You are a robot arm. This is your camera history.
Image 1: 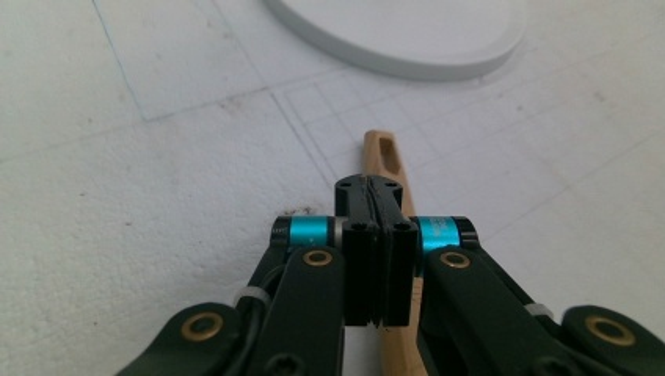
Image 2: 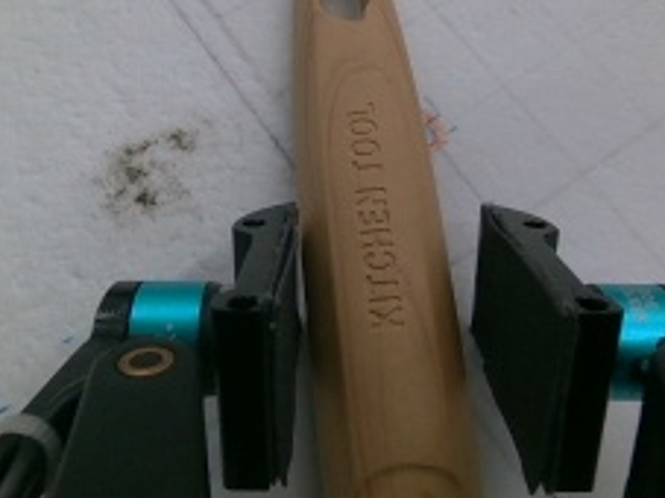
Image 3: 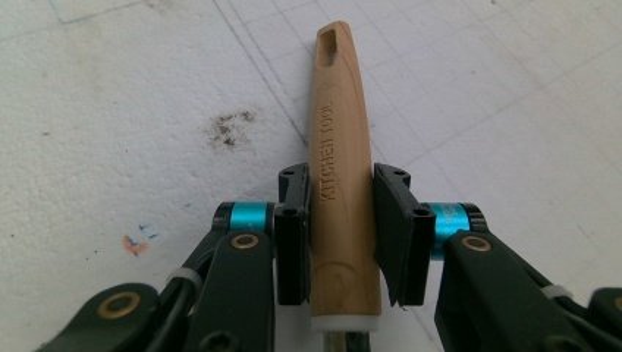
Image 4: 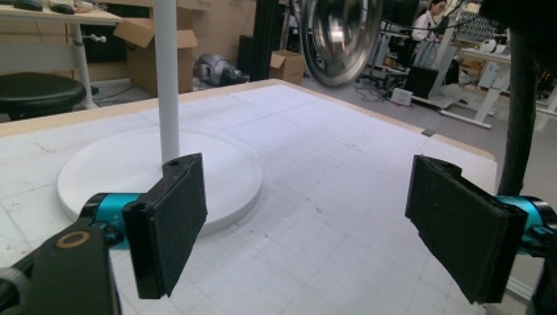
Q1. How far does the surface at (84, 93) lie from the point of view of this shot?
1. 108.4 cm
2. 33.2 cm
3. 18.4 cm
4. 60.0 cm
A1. 1

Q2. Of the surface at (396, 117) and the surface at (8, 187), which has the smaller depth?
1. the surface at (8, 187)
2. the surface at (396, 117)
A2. 1

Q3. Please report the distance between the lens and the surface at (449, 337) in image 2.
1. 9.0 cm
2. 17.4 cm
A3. 1

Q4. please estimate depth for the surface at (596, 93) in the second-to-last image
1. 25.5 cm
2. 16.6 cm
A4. 2

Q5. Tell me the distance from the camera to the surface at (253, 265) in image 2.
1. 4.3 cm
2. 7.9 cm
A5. 2

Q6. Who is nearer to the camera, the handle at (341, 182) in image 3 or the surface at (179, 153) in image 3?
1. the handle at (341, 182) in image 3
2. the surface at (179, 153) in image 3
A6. 1

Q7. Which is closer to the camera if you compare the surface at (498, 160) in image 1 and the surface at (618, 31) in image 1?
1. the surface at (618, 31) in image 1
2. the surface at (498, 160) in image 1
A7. 2

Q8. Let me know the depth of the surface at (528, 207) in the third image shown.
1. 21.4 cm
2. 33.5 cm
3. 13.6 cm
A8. 3

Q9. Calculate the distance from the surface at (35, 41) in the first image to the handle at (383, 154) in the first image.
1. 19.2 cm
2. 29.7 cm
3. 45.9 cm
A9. 1

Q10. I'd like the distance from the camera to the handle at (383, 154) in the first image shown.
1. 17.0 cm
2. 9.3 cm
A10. 1

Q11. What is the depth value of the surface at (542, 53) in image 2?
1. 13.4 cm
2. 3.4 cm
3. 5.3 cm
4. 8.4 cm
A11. 1

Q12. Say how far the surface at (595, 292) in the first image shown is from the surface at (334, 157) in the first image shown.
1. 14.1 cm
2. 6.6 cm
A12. 1

